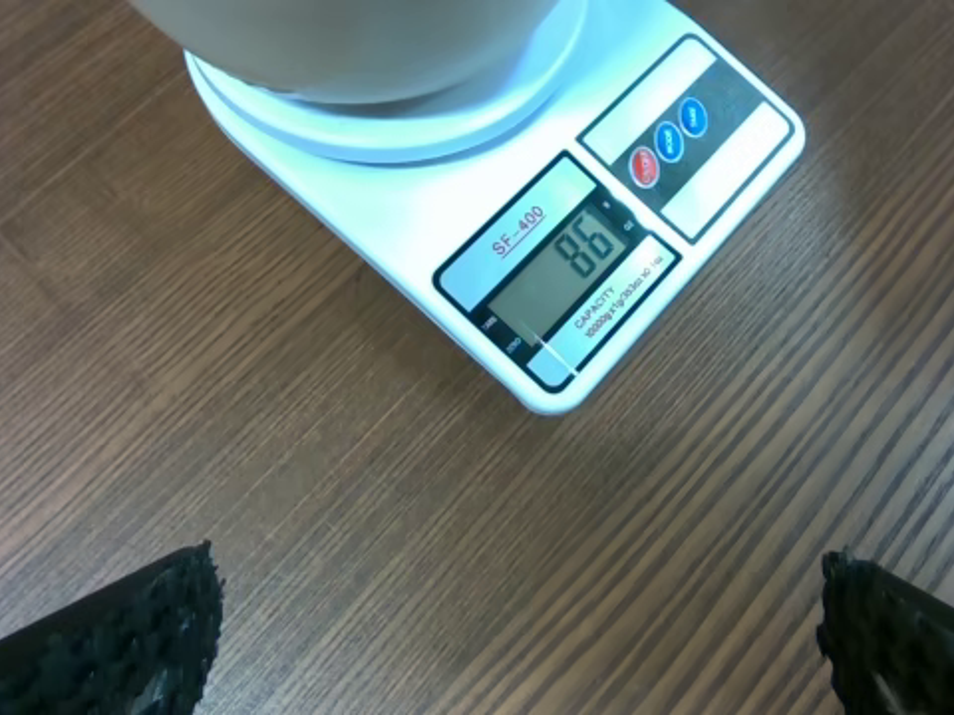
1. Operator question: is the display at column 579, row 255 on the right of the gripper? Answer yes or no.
yes
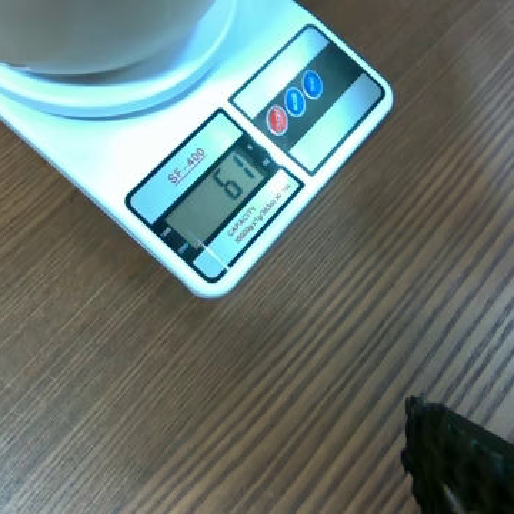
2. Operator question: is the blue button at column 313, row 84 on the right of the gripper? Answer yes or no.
yes
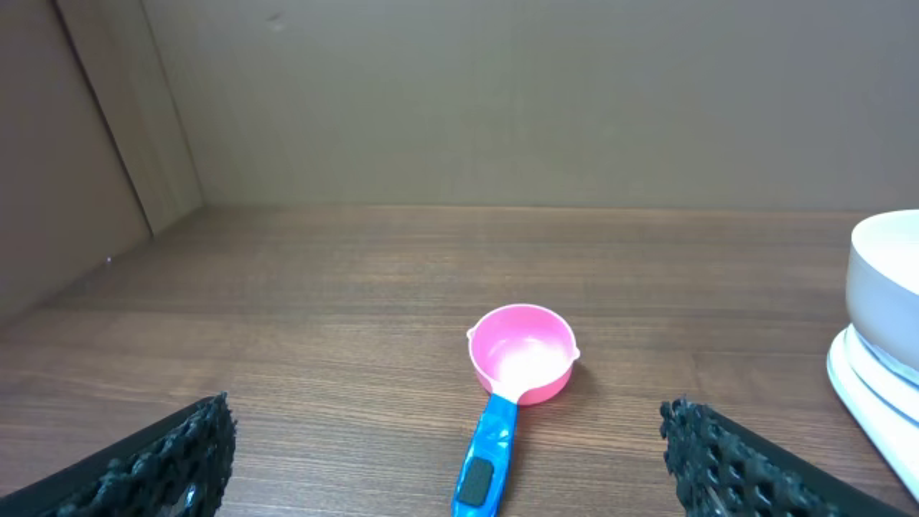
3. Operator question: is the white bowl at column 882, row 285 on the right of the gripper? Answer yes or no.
yes
